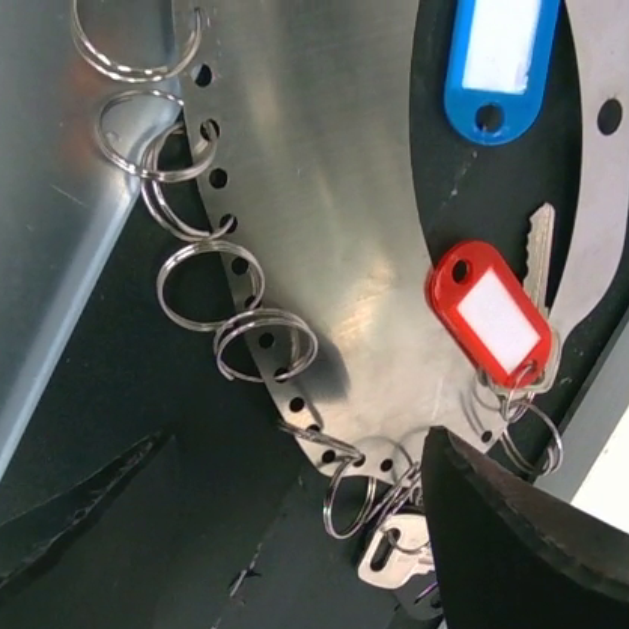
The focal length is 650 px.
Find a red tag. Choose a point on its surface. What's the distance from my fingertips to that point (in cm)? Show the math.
Where the fingertips would meet: pixel (297, 444), depth ≈ 14.9 cm
Red tag: pixel (488, 313), depth ≈ 17.4 cm
Ahead = object depth − fingertip depth = 17.4 − 14.9 = 2.5 cm
Right of the fingertips ≈ 5.1 cm
Down from the fingertips ≈ -3.2 cm
Straight-line distance = √(ahead² + right² + down²) = √(2.5² + 5.1² + (-3.2)²) = 6.5 cm
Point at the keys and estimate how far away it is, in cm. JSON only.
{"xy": [539, 249], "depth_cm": 17.9}
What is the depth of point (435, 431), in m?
0.145
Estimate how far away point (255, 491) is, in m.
0.169
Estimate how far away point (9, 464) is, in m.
0.144
